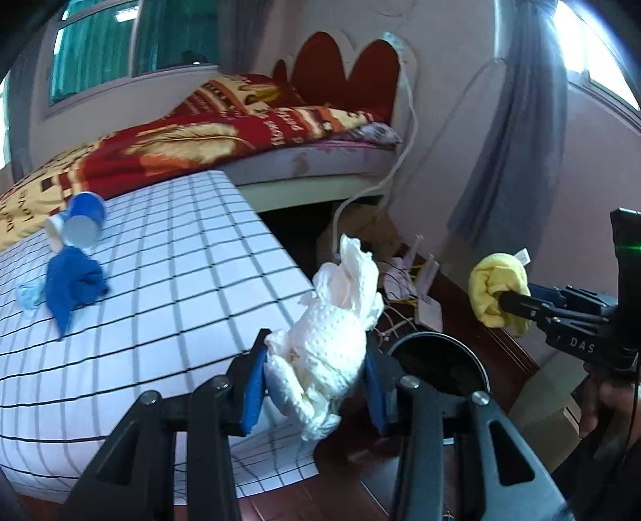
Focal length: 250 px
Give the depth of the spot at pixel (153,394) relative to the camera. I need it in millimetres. 63
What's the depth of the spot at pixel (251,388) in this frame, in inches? 3.0
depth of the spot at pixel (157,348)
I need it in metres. 0.164
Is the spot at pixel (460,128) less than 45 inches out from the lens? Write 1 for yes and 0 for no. 1
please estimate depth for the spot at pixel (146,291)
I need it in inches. 8.3
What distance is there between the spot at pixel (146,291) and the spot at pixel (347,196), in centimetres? 80.2
